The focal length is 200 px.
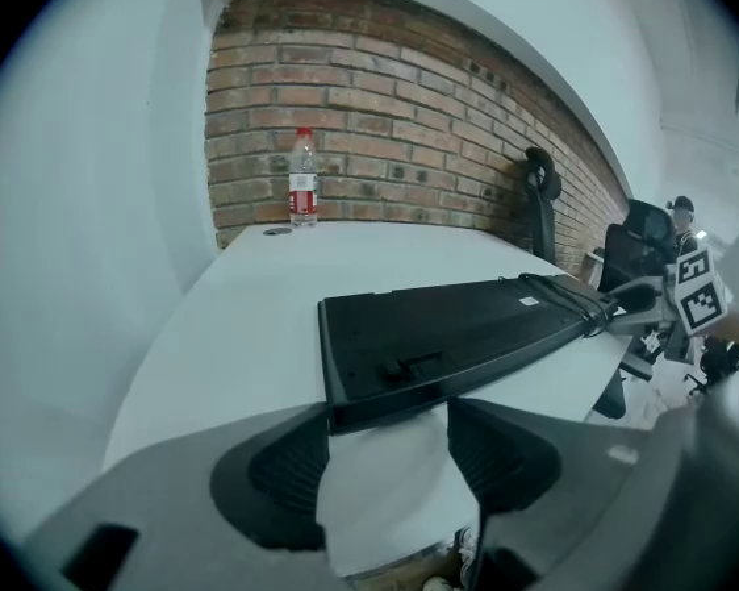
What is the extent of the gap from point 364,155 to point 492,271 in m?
0.43

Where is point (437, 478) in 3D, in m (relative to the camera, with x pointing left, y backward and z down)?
(-0.032, -0.073, 0.091)

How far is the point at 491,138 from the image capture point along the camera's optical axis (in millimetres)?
518

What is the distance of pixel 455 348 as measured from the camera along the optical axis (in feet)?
0.36

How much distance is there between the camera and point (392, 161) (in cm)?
50.0

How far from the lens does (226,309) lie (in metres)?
0.18

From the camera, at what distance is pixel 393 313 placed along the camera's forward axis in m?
0.13

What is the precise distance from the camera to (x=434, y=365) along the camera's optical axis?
0.10 m

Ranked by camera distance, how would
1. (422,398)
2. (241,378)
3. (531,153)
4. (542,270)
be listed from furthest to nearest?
(531,153)
(542,270)
(241,378)
(422,398)

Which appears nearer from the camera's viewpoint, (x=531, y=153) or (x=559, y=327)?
(x=559, y=327)

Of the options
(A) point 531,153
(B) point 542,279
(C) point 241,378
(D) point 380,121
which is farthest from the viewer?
(A) point 531,153

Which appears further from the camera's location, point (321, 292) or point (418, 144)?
point (418, 144)

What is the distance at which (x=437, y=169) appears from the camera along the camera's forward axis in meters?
0.54

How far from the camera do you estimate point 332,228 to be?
1.558 feet

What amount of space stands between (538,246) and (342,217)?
588mm

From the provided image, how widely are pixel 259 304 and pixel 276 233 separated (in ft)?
0.93

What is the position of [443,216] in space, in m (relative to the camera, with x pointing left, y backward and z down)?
(-0.249, -0.630, -0.272)

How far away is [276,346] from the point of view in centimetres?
14.6

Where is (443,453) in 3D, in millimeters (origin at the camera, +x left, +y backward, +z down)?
(-39, -84, 84)

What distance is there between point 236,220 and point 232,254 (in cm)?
23.3

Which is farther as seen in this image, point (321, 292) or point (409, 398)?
point (321, 292)

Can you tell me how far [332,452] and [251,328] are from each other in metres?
0.12

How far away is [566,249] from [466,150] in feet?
3.57
